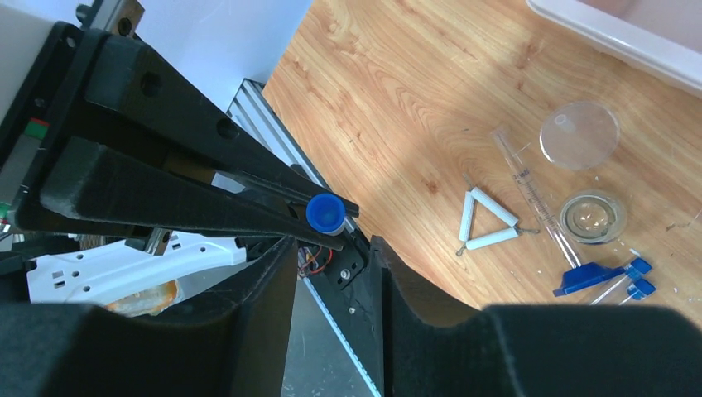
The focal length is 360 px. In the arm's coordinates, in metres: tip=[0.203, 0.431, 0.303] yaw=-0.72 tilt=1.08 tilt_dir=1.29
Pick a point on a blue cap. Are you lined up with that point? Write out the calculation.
Blue cap: at (325, 207)
Spot straight below the gripper: (507, 228)
Gap right in the picture: about 0.019 m (as if seen from straight overhead; perspective puts the point's pixel left of the landing spot)
Gap up in the picture: about 0.014 m
Picture right, in the arm's axes = (cos(yaw), sin(yaw)) = (cos(-0.72), sin(-0.72)) = (0.752, -0.659)
Picture up, in the arm's axes = (-sin(yaw), cos(yaw)) = (0.659, 0.752)
Move = gap right * picture right + gap up * picture up = 0.019 * (0.752, -0.659) + 0.014 * (0.659, 0.752) = (0.024, -0.002) m
New position = tip + move = (0.203, 0.431) + (0.024, -0.002) = (0.227, 0.429) m
Length of the move = sqrt(0.024^2 + (-0.002)^2) = 0.024 m
Lined up (within 0.02 m)? 0.024 >= 0.02, so no
